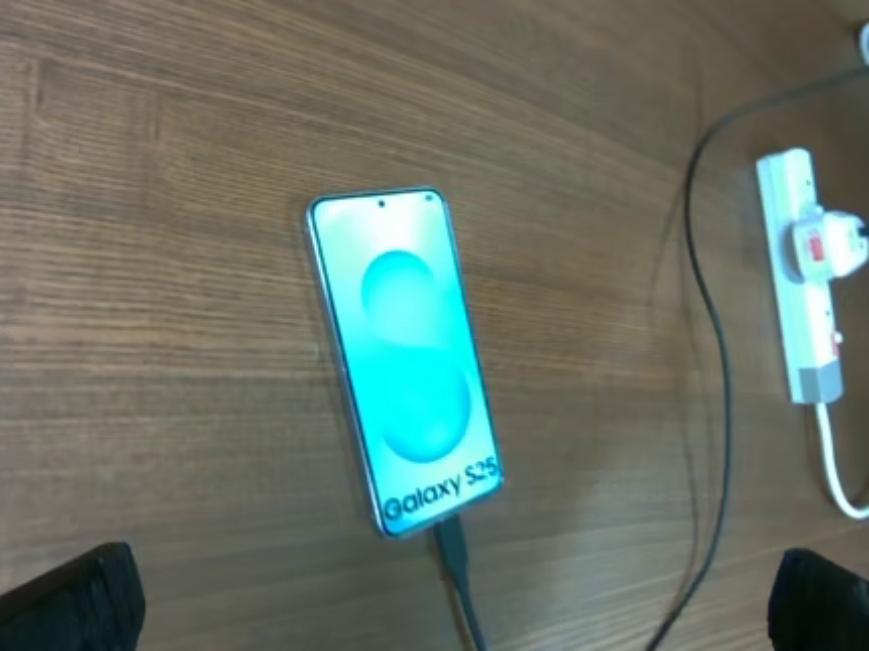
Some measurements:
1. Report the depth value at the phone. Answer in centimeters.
28.0 centimeters.
